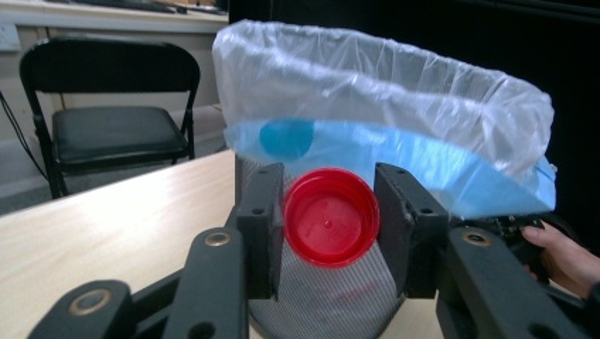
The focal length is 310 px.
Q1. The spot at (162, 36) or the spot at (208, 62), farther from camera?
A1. The spot at (208, 62) is more distant.

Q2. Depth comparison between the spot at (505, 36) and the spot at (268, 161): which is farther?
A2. The spot at (505, 36) is farther.

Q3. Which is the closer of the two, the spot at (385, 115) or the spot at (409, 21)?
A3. It looks like the spot at (385, 115) is nearer.

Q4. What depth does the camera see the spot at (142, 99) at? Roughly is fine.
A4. Roughly 5 feet from the viewpoint.

